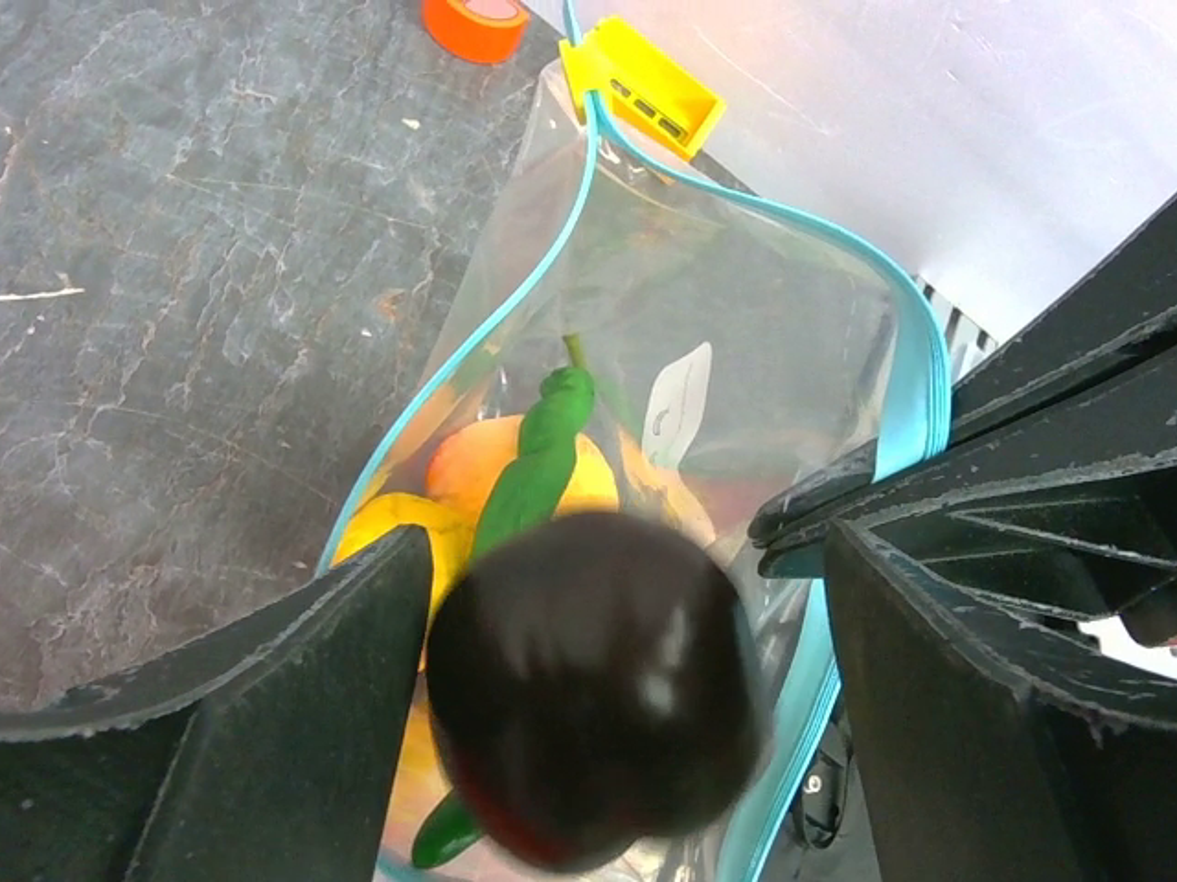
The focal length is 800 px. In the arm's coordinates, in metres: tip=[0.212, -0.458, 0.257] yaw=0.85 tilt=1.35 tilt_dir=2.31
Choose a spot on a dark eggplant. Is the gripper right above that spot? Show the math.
Dark eggplant: pixel (589, 682)
Spot straight below the gripper: (625, 542)
Error right in the image ≈ -0.012 m
Error up in the image ≈ -0.028 m
Image right, in the arm's axes = (cos(yaw), sin(yaw)) = (cos(0.85), sin(0.85)) = (0.660, 0.751)
Image up, in the arm's axes = (-sin(yaw), cos(yaw)) = (-0.751, 0.660)
Move = error right × image right + error up × image up = -0.012 × (0.660, 0.751) + (-0.028) × (-0.751, 0.660) = (0.013, -0.027) m
New position = tip + move = (0.212, -0.458) + (0.013, -0.027) = (0.225, -0.485) m
Length of the move = √(0.013² + (-0.027)²) = 0.030 m
Lined up (within 0.02 m)? 0.030 ≥ 0.02, so no
